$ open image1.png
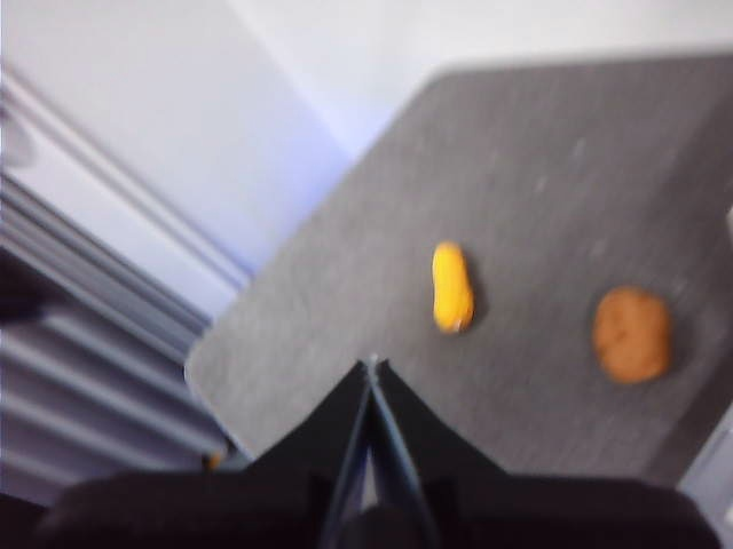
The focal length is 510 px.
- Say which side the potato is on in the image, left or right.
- Right.
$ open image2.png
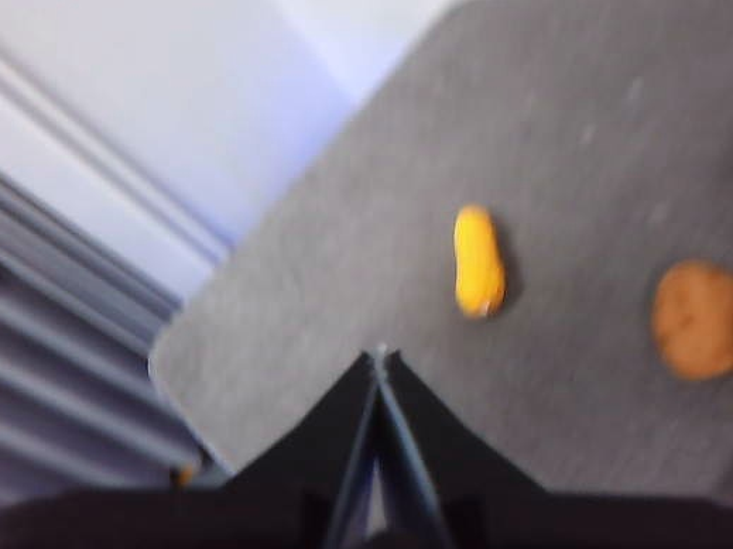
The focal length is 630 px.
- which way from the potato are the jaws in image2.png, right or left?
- Left.
